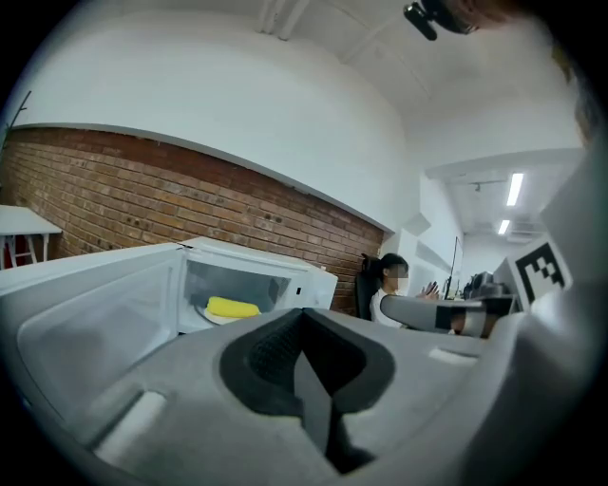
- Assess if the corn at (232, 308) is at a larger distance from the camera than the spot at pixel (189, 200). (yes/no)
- no
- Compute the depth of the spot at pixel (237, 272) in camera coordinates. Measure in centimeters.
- The camera is 57.5 cm from the spot at pixel (237, 272).
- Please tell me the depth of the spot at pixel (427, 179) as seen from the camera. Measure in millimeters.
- Roughly 1177 mm.
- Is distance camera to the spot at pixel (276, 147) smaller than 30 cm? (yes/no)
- no
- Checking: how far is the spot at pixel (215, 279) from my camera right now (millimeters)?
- Looks like 531 mm.
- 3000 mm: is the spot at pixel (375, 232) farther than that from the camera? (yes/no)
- no
